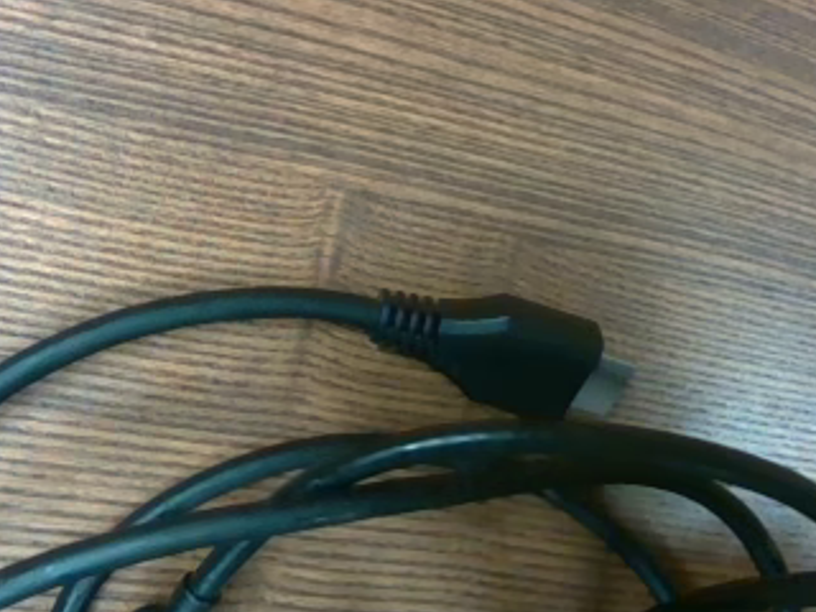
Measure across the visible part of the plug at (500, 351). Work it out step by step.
Actual span ≈ 2.1 cm
Opposite edges: (485, 402), (517, 300)
Apparent span = √((517 - 485)² + (402 - 300)²) = 107 px
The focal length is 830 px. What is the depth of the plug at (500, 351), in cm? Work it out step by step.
Distance from the camera = focal length · actual span / apparent span = 830 · 2.1 / 107 = 16.3 cm
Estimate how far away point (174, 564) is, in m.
0.153
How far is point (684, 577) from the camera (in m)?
0.189
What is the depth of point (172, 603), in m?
0.148
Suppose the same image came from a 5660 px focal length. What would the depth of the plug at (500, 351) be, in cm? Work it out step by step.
Distance from the camera = focal length · actual span / apparent span = 5660 · 2.1 / 107 = 111.1 cm
